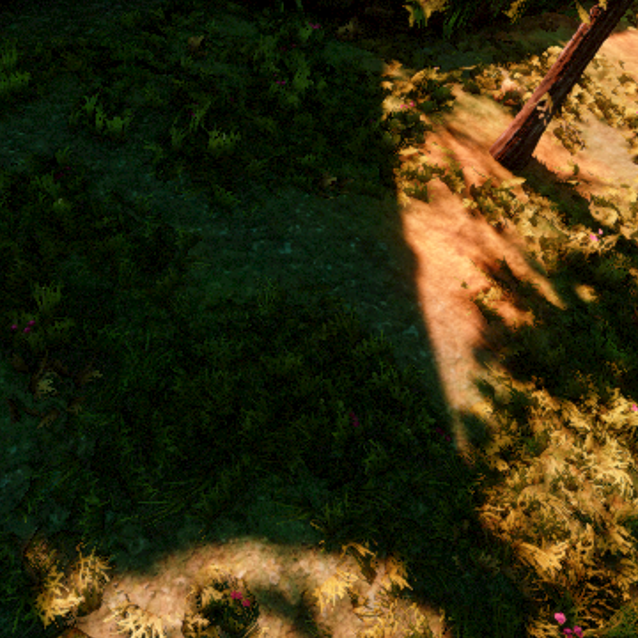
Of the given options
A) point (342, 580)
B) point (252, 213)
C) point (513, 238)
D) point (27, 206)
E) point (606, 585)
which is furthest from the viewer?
point (513, 238)

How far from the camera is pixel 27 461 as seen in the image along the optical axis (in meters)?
3.58

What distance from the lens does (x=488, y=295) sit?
530 centimetres

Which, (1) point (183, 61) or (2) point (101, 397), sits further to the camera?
(1) point (183, 61)

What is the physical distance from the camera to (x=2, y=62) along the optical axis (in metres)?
5.54

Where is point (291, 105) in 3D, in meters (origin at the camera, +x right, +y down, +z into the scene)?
(-0.32, -2.44, 6.14)

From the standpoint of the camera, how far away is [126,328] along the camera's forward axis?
4227 millimetres

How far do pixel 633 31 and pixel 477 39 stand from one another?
3427mm

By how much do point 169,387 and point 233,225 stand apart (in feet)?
5.47

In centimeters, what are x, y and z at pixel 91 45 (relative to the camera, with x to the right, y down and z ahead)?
(-270, -324, 610)

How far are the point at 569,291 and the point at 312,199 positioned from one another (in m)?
2.60

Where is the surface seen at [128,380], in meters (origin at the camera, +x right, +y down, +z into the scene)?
(-1.35, 0.41, 4.02)

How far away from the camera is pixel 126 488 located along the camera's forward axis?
11.9 ft

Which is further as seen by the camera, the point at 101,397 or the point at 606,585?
the point at 606,585

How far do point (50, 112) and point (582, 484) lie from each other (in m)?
5.76

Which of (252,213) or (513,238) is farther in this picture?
(513,238)

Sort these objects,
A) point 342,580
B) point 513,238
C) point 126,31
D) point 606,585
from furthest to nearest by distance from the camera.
point 126,31
point 513,238
point 606,585
point 342,580

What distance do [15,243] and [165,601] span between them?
2.82m

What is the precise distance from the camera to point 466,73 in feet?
24.7

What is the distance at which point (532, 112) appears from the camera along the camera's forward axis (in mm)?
5984

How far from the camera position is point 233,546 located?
361 centimetres

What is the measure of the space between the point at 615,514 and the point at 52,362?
13.5 feet

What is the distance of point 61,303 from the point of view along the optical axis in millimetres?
4080
